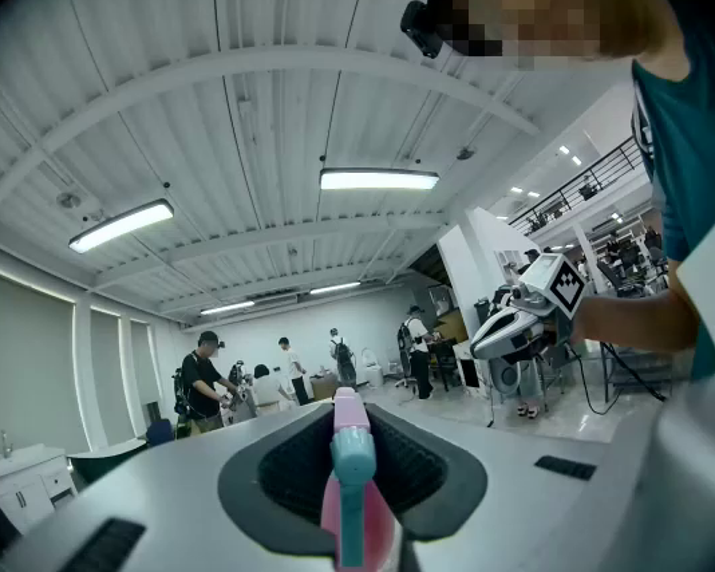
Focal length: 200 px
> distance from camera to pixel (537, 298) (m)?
0.25
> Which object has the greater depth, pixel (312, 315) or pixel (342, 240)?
pixel (312, 315)
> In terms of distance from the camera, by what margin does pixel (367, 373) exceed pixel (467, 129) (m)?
3.30
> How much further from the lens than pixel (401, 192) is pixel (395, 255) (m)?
2.30
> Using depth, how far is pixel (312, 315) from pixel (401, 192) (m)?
3.72
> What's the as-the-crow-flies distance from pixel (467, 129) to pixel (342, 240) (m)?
2.46
